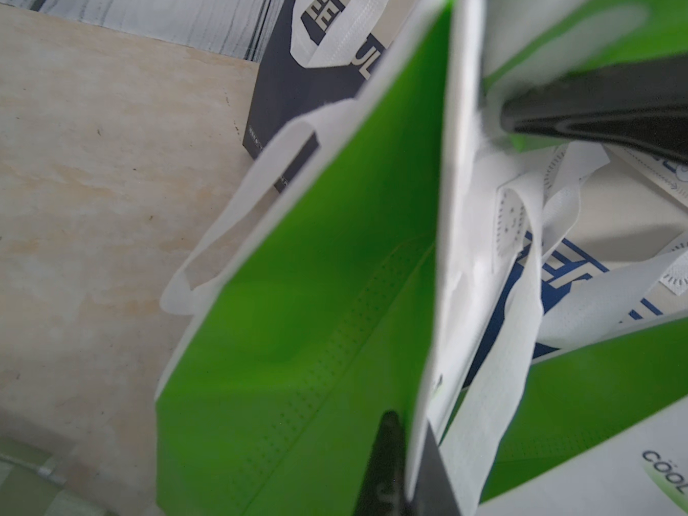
I want to touch the white handle @ [353, 24]. How should I move, in my own frame?
a) right by 3 centimeters, up by 10 centimeters, forward by 21 centimeters
b) left by 3 centimeters, up by 10 centimeters, forward by 21 centimeters
c) left by 3 centimeters, down by 10 centimeters, forward by 21 centimeters
d) right by 3 centimeters, down by 10 centimeters, forward by 21 centimeters
Answer: b
